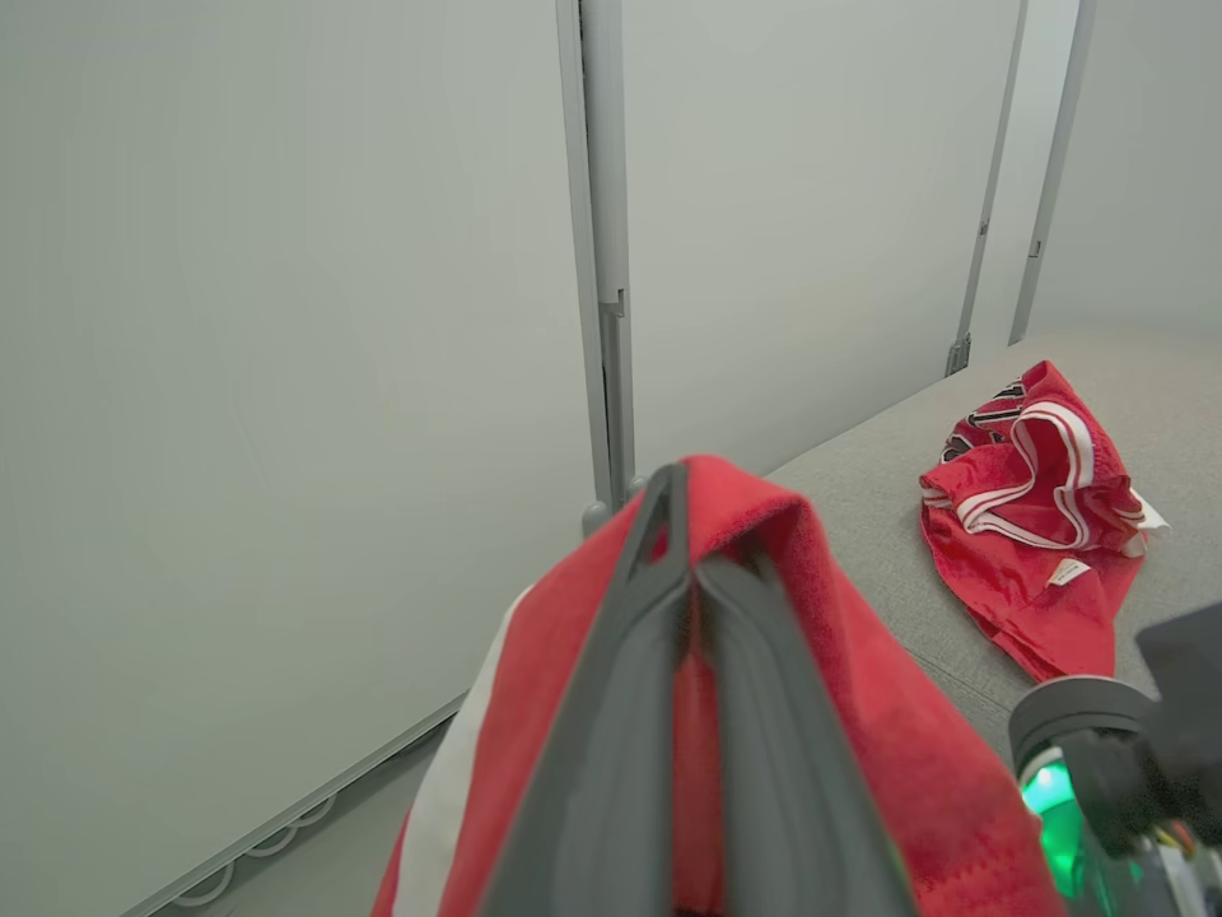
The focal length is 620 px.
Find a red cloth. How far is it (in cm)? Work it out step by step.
Pixel: (1035, 511)
Endpoints: (962, 419), (1112, 627)
Apparent size = sqrt((1112 - 962)^2 + (627 - 419)^2) = 256 px
Real size ≈ 20.7 cm
Distance = focal length * real size / apparent size = 620 * 20.7 / 256 = 50.1 cm
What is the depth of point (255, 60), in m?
0.413
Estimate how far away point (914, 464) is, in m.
0.627
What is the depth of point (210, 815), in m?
0.537
